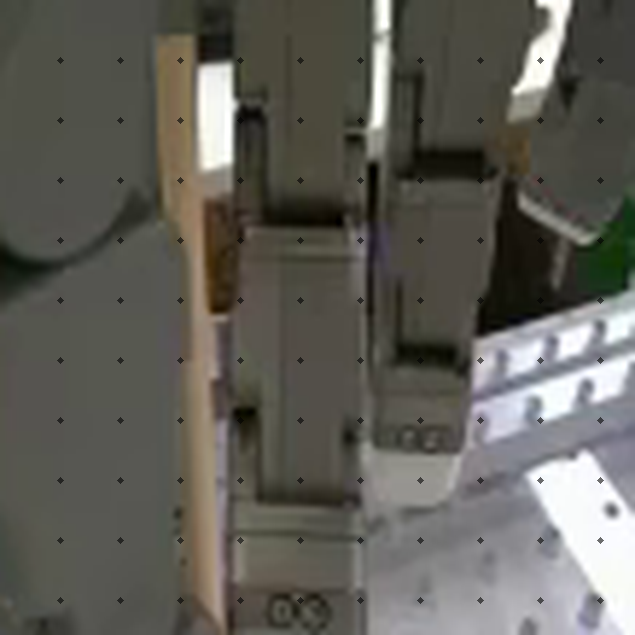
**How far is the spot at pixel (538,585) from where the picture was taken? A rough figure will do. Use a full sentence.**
In this image, the depth of the spot at pixel (538,585) is roughly 282 mm.

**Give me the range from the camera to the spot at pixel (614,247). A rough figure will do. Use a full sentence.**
The photo places the spot at pixel (614,247) at a depth of 1237 mm.

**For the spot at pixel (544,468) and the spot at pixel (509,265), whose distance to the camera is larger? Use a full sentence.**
Of the spot at pixel (544,468) and the spot at pixel (509,265), the one farther from the camera is the spot at pixel (509,265).

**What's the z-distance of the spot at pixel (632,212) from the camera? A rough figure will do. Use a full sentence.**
The spot at pixel (632,212) appears at a camera distance of 1250 mm.

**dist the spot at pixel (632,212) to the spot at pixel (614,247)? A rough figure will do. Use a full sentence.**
The distance separating the spot at pixel (632,212) and the spot at pixel (614,247) is roughly 51 mm.

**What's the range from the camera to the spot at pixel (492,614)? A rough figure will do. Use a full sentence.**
The spot at pixel (492,614) lies at roughly 274 mm from the camera.

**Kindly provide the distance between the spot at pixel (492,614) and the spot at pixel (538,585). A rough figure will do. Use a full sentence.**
In the real scene, the spot at pixel (492,614) and the spot at pixel (538,585) are separated by 20 mm, point to point.

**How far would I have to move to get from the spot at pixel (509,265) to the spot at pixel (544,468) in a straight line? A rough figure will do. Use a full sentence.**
The segment joining the spot at pixel (509,265) and the spot at pixel (544,468) has a length of 685 mm.

